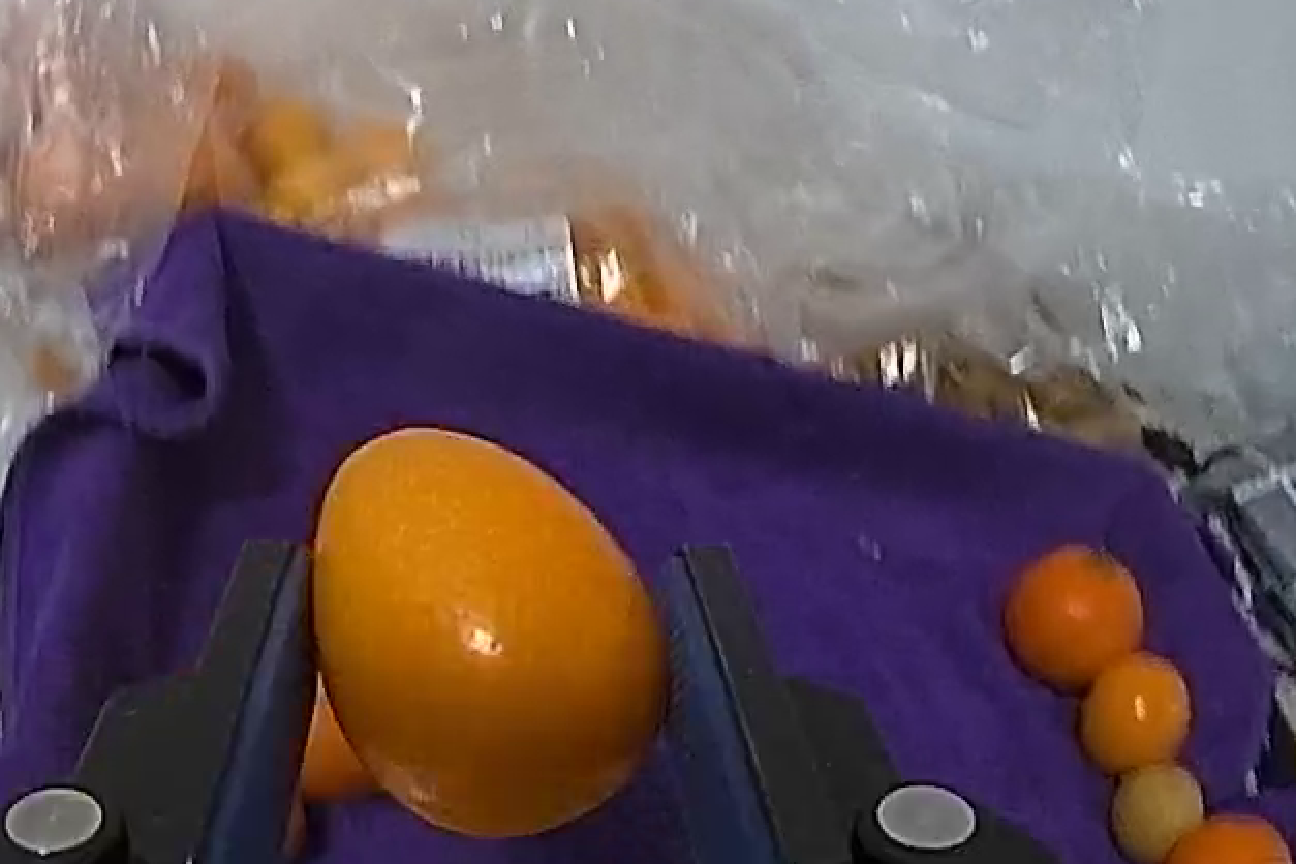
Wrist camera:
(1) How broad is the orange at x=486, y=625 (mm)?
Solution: 29
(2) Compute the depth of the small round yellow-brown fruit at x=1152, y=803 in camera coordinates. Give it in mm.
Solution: 275
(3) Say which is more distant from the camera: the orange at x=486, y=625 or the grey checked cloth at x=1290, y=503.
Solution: grey checked cloth
